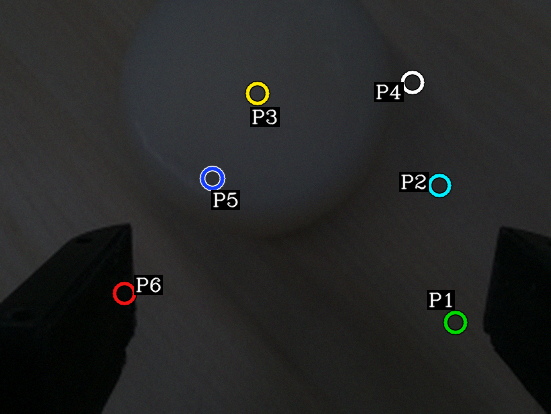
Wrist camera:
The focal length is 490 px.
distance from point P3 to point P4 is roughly 6 cm
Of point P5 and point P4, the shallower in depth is point P5.
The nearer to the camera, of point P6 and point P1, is point P6.
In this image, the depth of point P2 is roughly 14 cm.
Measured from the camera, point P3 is 11 cm away.
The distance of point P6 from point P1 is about 9 cm.
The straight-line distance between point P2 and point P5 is 7 cm.
